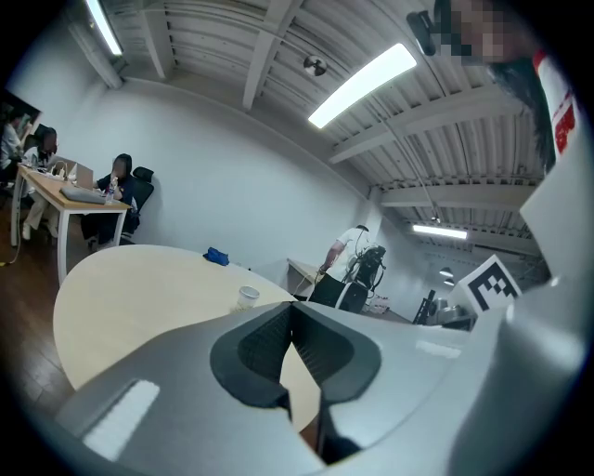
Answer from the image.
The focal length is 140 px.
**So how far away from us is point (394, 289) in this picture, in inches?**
148.8 in.

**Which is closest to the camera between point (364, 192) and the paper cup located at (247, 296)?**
The paper cup located at (247, 296).

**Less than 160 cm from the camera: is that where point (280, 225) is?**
No.

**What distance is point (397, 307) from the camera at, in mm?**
4114 mm.

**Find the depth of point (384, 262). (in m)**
3.294 m.

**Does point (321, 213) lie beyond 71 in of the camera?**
Yes.

